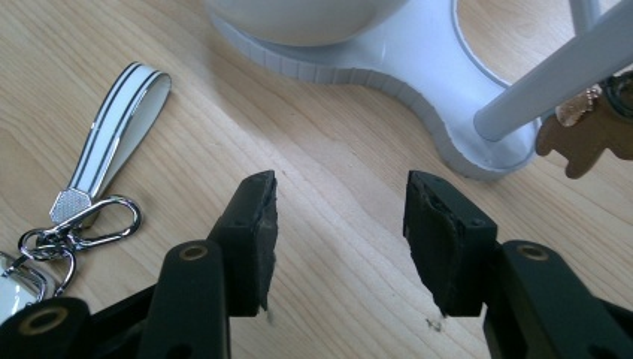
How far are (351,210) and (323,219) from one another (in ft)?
0.053

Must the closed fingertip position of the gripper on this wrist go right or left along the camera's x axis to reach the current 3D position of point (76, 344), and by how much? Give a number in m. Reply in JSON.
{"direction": "left", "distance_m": 0.046}

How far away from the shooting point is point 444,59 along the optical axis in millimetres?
190

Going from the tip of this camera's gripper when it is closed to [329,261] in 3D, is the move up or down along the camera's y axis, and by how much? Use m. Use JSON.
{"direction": "down", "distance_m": 0.035}

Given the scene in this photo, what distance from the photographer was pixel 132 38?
0.188m

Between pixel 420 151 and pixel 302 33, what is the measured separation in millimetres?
95

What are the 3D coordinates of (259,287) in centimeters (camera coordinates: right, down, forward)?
(-1.3, 2.5, 7.5)

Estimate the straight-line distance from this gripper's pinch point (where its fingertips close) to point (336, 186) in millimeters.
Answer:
65

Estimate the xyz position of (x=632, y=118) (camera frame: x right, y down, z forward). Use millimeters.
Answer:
(123, -23, 126)

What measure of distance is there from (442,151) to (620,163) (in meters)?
0.117

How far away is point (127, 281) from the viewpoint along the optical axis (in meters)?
0.155

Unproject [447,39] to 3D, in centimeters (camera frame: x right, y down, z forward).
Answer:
(7.9, -8.4, 19.4)

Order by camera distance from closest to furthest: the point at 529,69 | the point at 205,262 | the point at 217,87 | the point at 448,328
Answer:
the point at 205,262
the point at 448,328
the point at 217,87
the point at 529,69

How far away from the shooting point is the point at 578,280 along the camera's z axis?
6.0 cm

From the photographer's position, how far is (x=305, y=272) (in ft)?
0.539

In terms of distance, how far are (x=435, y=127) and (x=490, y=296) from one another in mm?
129

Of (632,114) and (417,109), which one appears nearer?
(632,114)

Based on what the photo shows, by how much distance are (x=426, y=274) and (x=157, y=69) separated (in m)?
0.160

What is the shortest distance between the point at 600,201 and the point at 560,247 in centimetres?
4.2

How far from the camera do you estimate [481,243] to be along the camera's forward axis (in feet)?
0.232

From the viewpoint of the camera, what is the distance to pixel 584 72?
0.405ft

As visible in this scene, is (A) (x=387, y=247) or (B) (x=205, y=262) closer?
(B) (x=205, y=262)

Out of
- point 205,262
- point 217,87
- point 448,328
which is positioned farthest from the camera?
point 217,87

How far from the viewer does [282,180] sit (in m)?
0.175

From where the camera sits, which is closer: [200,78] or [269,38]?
[269,38]

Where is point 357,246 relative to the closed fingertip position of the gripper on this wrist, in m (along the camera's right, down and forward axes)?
(0.013, 0.028, 0.058)

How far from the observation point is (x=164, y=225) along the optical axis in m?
0.163
